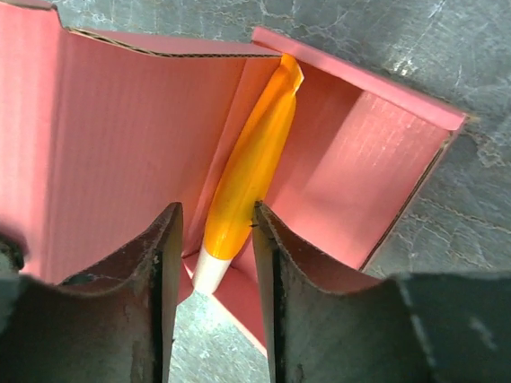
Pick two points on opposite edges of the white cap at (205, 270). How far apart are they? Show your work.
Physical size ≈ 1.3 cm
Edge pixels: (197, 266), (221, 278)
Apparent size = √((221 - 197)² + (278 - 266)²) = 27 px
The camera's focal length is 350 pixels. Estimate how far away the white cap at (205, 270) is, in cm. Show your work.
Distance from the camera = focal length · physical size / apparent size = 350 · 1.3 / 27 = 16.9 cm
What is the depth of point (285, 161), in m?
0.164
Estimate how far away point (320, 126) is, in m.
0.150
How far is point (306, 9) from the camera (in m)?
0.147
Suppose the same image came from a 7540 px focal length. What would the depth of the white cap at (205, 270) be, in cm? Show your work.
Distance from the camera = focal length · physical size / apparent size = 7540 · 1.3 / 27 = 363.0 cm
